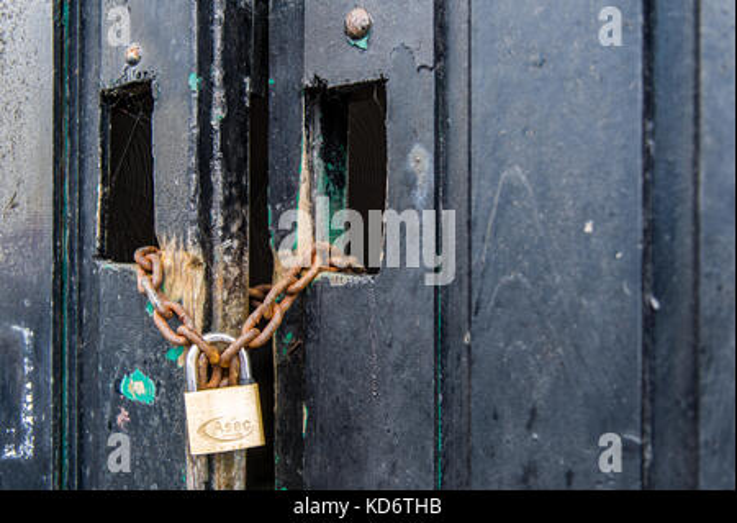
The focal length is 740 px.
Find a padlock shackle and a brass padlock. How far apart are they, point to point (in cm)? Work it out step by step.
Padlock shackle: pixel (195, 356), depth ≈ 42.2 cm
Brass padlock: pixel (223, 409), depth ≈ 41.4 cm
Difference in the image plane ≈ 3.3 cm
Depth difference = 42.2 - 41.4 = 0.8 cm
Distance = √(difference in the image plane² + depth difference²) = √(3.3² + 0.8²) = 3.4 cm
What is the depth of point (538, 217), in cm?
41.6
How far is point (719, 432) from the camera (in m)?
0.375
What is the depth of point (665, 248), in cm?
39.3
